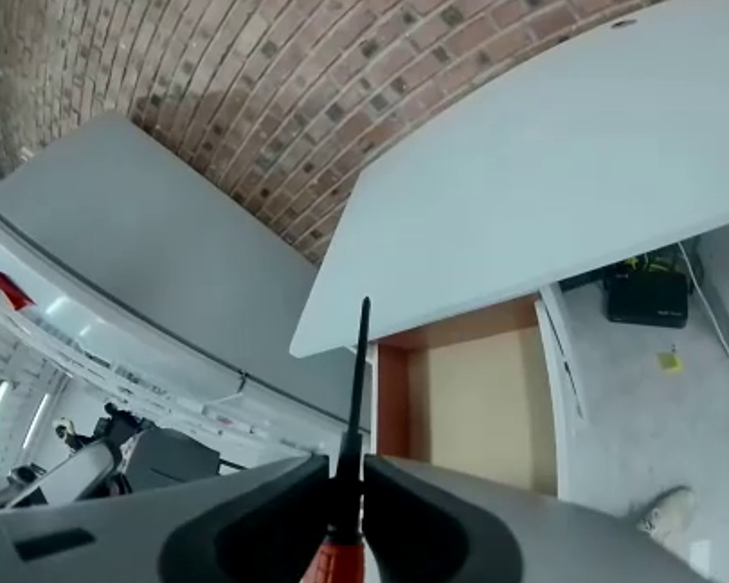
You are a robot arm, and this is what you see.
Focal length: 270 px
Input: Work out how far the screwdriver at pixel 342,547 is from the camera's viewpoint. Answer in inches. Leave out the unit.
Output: 3.2
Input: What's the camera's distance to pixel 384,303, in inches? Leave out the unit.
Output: 12.6
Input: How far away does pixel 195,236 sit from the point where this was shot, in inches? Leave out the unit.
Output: 27.2
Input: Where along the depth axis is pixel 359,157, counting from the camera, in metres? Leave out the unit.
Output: 0.750
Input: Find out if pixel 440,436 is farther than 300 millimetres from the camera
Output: yes
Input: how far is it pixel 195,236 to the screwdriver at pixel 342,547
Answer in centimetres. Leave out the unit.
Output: 81.7
